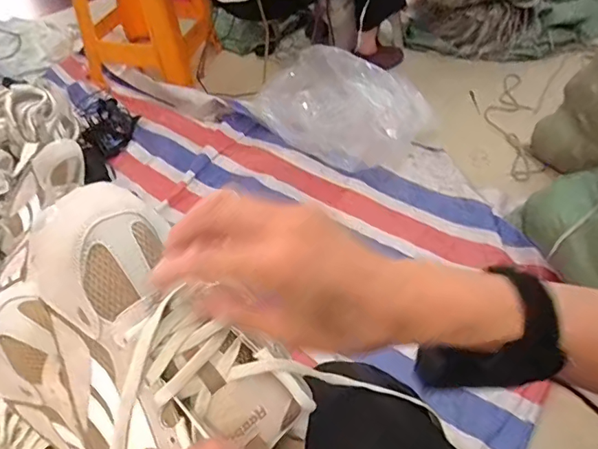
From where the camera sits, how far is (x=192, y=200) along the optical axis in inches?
49.27

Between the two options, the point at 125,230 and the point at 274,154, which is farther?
the point at 274,154

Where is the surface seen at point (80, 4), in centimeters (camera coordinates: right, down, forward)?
(-65.5, -65.7, 141.9)

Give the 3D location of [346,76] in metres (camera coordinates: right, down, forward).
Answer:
(0.122, -0.383, 1.235)

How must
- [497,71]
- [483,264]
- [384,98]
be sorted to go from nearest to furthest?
[483,264], [384,98], [497,71]

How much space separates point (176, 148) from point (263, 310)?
1.22m

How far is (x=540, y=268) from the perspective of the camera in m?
1.07

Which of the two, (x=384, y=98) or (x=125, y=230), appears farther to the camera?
(x=384, y=98)

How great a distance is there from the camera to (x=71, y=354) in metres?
0.30

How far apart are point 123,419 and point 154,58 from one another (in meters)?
1.44

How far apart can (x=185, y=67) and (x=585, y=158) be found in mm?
1216

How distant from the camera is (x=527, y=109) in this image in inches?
59.62

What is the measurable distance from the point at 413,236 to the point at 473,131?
0.49 metres

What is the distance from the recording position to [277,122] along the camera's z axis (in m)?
1.35

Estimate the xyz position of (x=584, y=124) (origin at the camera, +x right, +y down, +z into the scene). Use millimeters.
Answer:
(712, -249, 1184)

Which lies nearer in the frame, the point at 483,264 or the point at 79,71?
the point at 483,264

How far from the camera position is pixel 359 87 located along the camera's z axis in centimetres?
121.4

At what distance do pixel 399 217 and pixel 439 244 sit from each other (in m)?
0.12

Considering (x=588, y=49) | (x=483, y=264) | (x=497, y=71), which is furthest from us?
(x=588, y=49)

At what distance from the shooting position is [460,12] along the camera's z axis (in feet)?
5.27

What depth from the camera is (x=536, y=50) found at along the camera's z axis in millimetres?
1687

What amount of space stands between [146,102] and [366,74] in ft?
2.39

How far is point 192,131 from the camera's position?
1.48m
